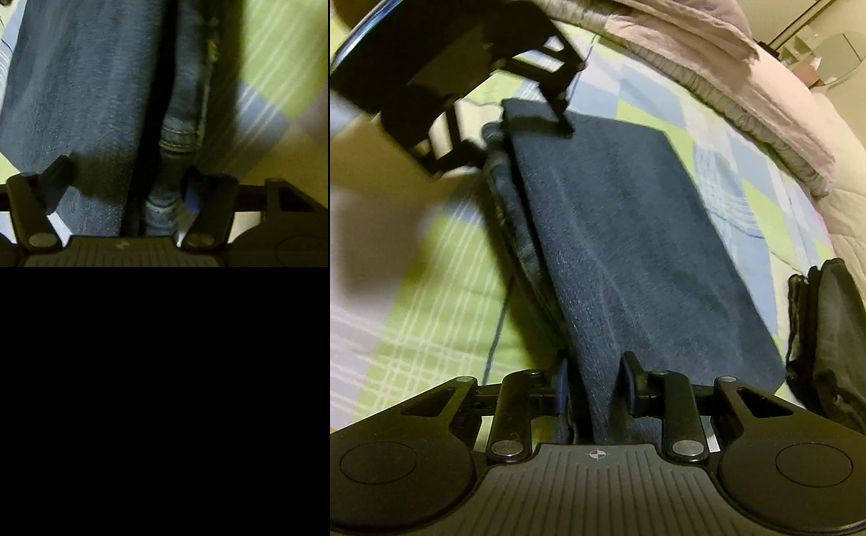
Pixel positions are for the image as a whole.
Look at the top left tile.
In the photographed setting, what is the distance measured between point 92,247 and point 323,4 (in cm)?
15.0

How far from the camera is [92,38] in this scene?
148 millimetres

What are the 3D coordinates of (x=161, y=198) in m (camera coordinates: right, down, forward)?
(-0.001, 0.031, 0.124)

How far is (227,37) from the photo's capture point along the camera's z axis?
0.151 meters

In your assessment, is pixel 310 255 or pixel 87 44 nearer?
pixel 310 255

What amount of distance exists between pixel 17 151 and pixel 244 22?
8.10 inches

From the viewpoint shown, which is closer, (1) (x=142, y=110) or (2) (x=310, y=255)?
(2) (x=310, y=255)

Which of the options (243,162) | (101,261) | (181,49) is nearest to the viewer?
(101,261)

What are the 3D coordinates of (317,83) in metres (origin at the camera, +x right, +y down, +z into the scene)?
(0.080, -0.023, 0.120)

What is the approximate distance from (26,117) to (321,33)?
0.721 ft

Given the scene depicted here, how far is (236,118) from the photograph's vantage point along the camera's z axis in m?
0.149

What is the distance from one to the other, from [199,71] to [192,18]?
2.5 cm

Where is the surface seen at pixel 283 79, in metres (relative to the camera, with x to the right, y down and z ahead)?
(0.064, -0.027, 0.132)

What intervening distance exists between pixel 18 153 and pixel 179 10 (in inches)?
7.11

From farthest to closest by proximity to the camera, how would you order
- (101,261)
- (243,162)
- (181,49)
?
(243,162)
(181,49)
(101,261)

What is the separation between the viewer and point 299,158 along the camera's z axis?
0.413 feet

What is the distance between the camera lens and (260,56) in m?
0.139

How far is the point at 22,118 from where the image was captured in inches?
8.22

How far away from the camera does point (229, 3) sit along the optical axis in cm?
14.9

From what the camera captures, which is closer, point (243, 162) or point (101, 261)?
point (101, 261)

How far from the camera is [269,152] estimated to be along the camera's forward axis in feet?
0.448

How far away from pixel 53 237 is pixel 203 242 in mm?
40

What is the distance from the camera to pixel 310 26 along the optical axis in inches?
4.75
